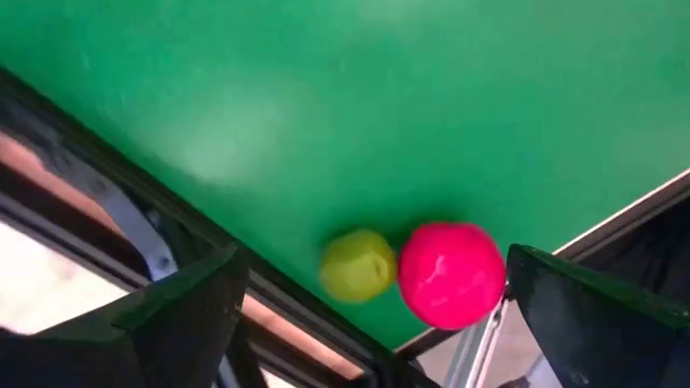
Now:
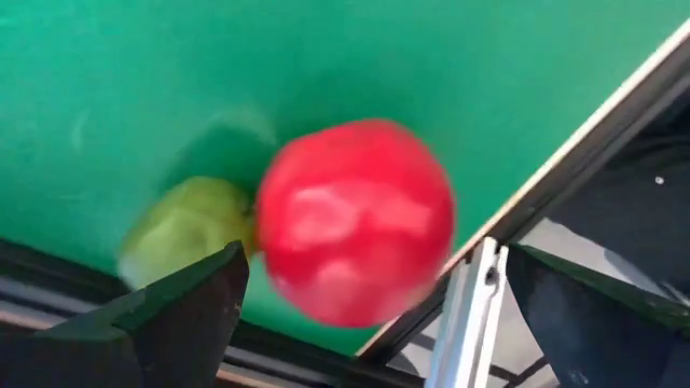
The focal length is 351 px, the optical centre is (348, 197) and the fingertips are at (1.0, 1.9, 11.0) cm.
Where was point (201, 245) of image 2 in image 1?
[378, 272]
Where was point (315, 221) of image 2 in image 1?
[434, 274]
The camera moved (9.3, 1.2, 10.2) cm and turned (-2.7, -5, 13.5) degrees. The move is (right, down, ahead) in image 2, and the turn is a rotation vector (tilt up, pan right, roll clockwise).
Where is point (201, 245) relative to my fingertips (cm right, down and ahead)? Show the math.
In image 1: (378, 272)
Lens distortion: small
Without the rotation = (378, 272) rotated by (2.7, 5, -13.5) degrees = (423, 243)
Disparity in x = 423 - 201 = 222 px
Pixels from centre = 423 - 348 = 75 px
Depth = (focal length · move right - pixels from centre · move ahead) / disparity = (351 · 9.3 - 75 · 10.2) / 222 = (3264.3 - 765) / 222 = 2499.3 / 222 = 11.3 cm
Right of the camera = (x - centre x) · depth / focal length = (201 - 348) · 11.3 / 351 = -4.7 cm
Down from the camera = (y - centre y) · depth / focal length = (245 - 197) · 11.3 / 351 = 1.5 cm
Offset = (right, down, depth) - fingertips = (-4.7, 1.5, 11.3) - (1.0, 1.9, 11.0) = (-5.7, -0.4, 0.3) cm
Would the fingertips close on that exact spot? no
